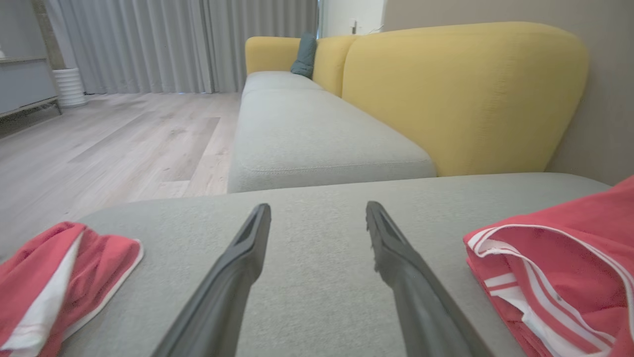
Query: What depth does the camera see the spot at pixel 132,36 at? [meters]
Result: 2.852 m or so.
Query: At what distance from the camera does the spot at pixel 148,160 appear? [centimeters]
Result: Close to 136.4 cm.
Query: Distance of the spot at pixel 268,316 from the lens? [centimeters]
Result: 21.1 cm or so.
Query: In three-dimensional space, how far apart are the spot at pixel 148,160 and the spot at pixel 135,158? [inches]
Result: Roughly 3.6 in.
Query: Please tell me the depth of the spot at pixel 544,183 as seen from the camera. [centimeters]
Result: The camera is 47.5 cm from the spot at pixel 544,183.
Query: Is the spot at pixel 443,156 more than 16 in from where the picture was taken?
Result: yes
